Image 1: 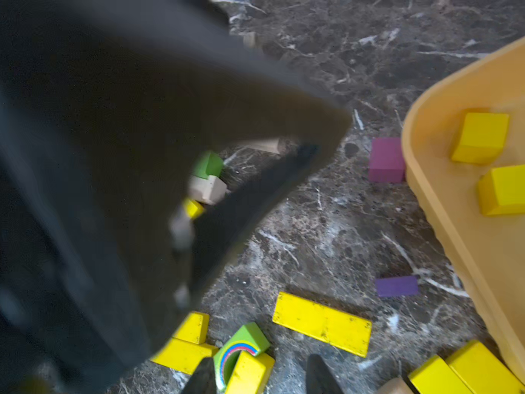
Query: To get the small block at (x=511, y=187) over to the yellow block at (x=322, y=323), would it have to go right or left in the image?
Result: left
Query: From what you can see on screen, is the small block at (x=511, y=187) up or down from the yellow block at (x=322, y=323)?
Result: up
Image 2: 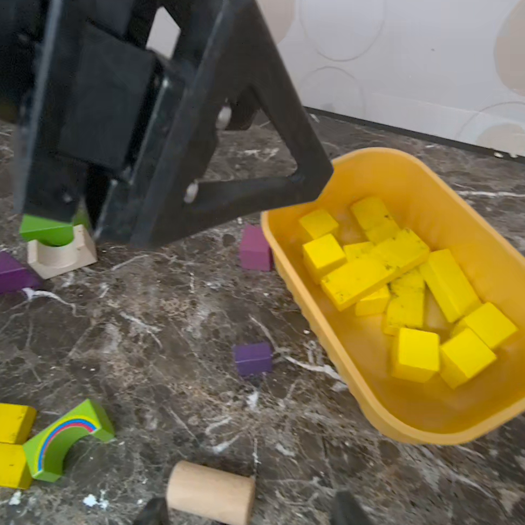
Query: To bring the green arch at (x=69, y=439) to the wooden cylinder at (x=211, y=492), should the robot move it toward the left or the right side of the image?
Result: right
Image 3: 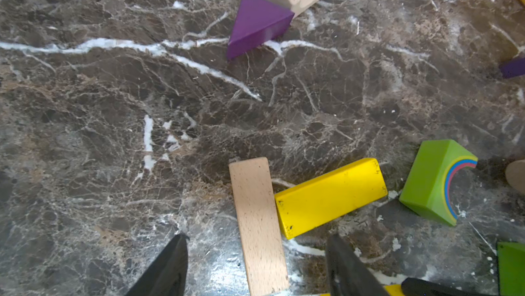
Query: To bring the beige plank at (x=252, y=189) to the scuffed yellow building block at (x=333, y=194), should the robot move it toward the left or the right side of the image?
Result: right
